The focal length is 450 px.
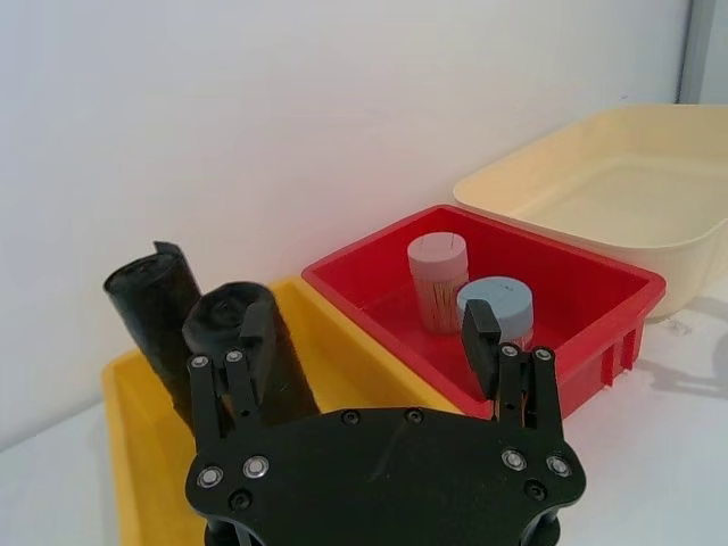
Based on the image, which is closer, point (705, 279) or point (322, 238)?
point (705, 279)

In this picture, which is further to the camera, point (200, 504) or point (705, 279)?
point (705, 279)

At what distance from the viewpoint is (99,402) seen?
1.435 feet

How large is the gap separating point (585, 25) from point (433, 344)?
1.782ft

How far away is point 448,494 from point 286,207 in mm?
395

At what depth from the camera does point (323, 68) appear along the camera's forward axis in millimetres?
450

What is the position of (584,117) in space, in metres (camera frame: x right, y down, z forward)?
(0.349, -0.248, 0.701)

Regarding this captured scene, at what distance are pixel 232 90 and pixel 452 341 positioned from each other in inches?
12.03

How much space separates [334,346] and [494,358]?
0.782 ft

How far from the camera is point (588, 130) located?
64.7cm

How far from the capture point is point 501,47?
0.570 metres

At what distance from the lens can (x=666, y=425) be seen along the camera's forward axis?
306mm

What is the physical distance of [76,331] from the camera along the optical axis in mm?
401

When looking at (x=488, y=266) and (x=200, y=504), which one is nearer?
(x=200, y=504)

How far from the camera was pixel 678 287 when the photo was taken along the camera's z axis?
36.5 cm

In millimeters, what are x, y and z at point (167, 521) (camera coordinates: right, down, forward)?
(-122, 154, 277)

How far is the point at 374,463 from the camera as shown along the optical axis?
11.3cm

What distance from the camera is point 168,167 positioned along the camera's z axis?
0.396 meters

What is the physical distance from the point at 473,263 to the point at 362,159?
0.555ft

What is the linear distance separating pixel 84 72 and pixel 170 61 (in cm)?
6.5

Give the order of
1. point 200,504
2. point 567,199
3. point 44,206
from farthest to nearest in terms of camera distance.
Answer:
point 567,199, point 44,206, point 200,504

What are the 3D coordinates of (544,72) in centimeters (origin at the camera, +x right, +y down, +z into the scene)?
(25.5, -28.5, 62.4)

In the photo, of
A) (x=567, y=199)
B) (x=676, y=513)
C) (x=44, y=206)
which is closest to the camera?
(x=676, y=513)
